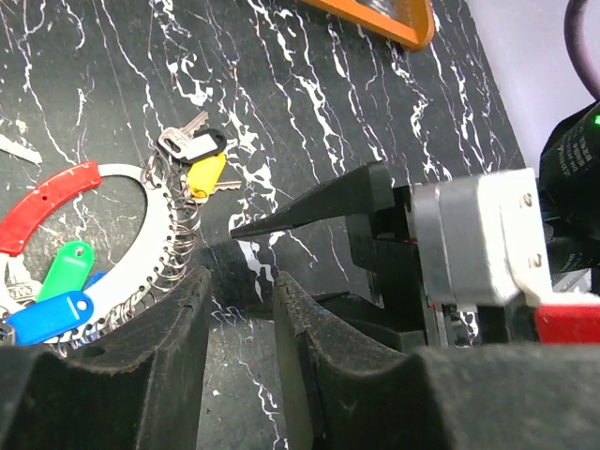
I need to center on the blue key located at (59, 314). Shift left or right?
Left

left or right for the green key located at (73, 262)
Left

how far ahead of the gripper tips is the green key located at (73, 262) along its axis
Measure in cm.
5.6 cm

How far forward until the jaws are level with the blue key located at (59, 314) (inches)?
1.1 in

